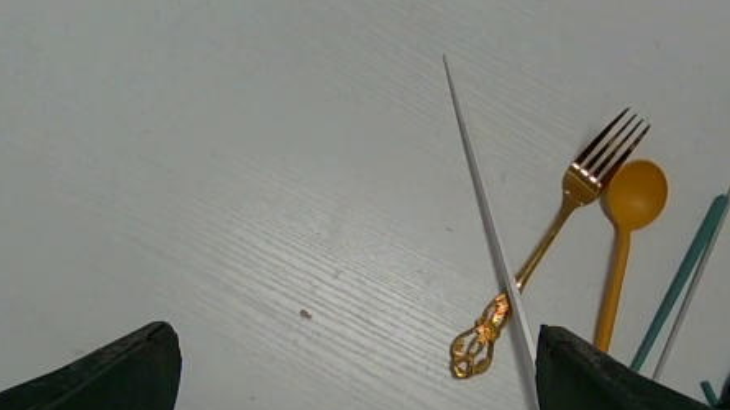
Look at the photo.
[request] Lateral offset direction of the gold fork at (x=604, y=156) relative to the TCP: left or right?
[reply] right
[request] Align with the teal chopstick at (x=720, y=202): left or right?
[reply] right
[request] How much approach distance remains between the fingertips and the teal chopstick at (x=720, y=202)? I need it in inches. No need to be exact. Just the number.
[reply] 9
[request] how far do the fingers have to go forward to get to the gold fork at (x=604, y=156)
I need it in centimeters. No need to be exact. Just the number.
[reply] 24
